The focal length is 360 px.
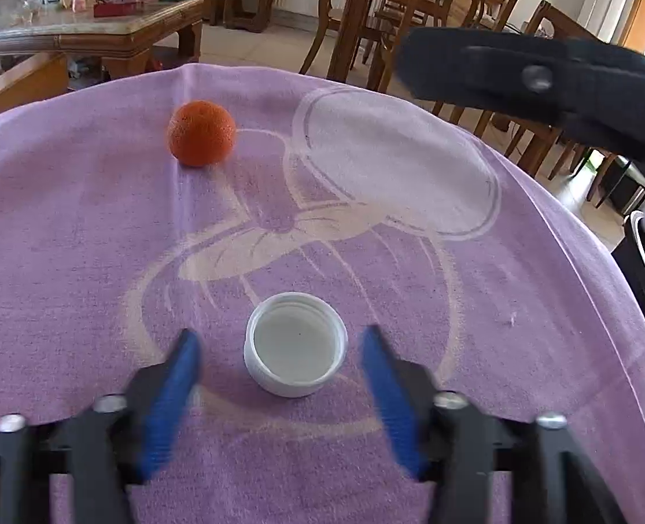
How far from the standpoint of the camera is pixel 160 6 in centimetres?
126.7

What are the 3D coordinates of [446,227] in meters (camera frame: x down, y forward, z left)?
(-0.020, 0.205, -0.075)

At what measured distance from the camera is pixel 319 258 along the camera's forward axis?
0.17 meters

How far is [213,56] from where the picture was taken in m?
2.03

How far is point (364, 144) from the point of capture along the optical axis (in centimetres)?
23.7

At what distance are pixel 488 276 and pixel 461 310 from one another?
0.04 metres

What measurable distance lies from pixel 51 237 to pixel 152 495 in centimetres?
12.2

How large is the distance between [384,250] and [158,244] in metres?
0.11

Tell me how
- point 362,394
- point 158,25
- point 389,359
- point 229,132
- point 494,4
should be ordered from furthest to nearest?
point 494,4 > point 158,25 > point 229,132 > point 362,394 > point 389,359

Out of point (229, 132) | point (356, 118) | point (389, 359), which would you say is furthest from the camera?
point (356, 118)

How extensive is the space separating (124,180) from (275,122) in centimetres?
11.0

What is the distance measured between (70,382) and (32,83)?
834mm

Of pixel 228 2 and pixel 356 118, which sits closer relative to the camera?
pixel 356 118

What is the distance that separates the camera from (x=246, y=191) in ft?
0.60

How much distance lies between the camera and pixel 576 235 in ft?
0.79

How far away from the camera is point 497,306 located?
177 millimetres

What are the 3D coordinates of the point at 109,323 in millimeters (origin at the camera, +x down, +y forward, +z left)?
(25, 120, 82)

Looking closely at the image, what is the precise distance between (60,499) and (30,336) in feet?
0.21

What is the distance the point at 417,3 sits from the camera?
117.0 cm

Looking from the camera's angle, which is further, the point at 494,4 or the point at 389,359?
the point at 494,4

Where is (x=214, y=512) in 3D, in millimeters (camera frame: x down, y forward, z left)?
(81, 90, 32)

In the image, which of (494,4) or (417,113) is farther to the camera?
(494,4)

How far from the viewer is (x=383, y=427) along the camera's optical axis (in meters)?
0.12
